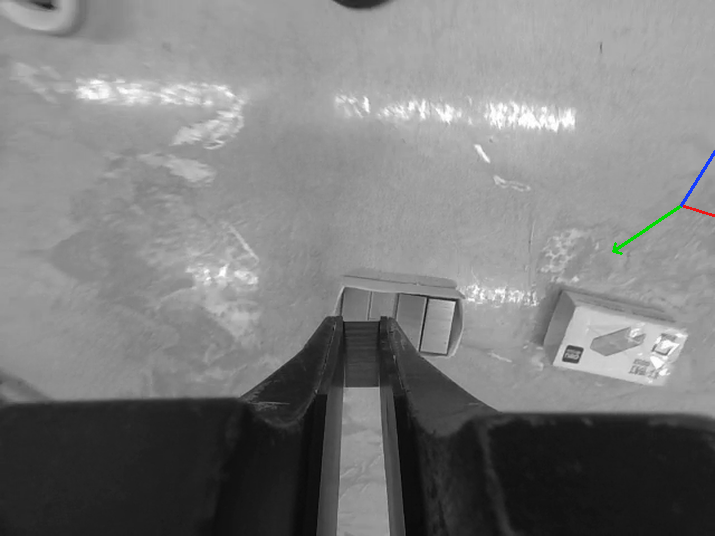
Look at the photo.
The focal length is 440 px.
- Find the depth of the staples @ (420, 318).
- 0.199m
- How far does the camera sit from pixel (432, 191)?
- 0.195m
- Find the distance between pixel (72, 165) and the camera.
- 0.192m
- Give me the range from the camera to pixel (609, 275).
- 0.206m
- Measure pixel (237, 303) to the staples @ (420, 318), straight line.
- 0.087m
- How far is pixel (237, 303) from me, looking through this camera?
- 0.210m
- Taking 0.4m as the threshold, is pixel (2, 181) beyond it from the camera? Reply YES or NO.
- NO
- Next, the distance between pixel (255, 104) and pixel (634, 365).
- 0.206m
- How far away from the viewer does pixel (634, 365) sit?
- 0.201m
